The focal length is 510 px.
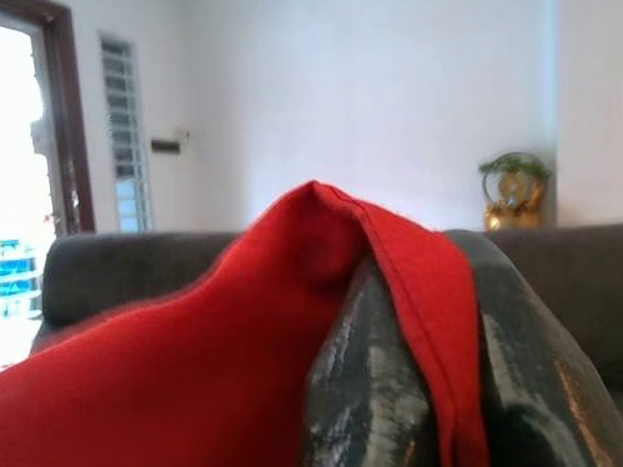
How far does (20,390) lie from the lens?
81 millimetres

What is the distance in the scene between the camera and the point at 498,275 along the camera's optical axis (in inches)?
2.54

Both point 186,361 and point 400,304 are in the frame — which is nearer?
point 400,304

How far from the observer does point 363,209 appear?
77 millimetres

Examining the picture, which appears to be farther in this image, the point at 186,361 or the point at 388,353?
the point at 186,361

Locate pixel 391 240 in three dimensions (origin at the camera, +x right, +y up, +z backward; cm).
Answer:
(1.1, -0.1, -6.8)

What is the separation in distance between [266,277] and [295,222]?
0.01m

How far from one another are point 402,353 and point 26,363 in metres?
0.07

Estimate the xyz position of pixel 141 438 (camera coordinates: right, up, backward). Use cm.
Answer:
(-2.6, -3.2, -7.8)

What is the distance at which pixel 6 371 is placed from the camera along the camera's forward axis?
8.6 centimetres

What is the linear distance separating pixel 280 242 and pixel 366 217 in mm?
21

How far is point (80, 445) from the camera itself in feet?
0.25

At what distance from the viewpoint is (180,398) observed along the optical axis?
8.1 centimetres

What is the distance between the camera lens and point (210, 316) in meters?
0.09

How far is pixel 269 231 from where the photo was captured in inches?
3.59

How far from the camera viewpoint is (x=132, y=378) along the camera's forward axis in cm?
8.1

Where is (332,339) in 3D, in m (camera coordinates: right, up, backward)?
(0.003, -0.013, -0.060)

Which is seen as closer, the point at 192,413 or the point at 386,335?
the point at 386,335

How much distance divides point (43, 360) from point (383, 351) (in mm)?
61

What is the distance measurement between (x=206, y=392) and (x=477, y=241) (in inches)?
1.94
